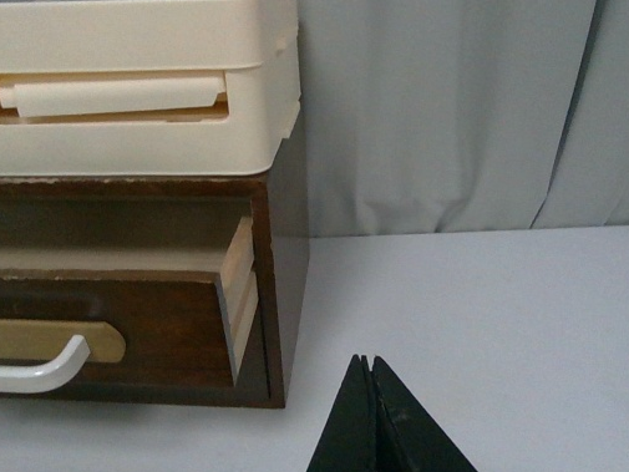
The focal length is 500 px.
(1) At what distance from the camera does point (x=199, y=172) appear in millimetres?
Solution: 335 mm
(2) hey which is further back, point (x=101, y=25) or point (x=562, y=146)
Solution: point (x=562, y=146)
(3) Give me the range from the camera to point (x=497, y=57). (Unit: millimetres)
Solution: 570 mm
(4) So which is further, point (x=177, y=453) or point (x=480, y=161)?
Solution: point (x=480, y=161)
(5) Along the viewing direction, how far away is point (x=358, y=231) in millimetres?
Solution: 692 mm
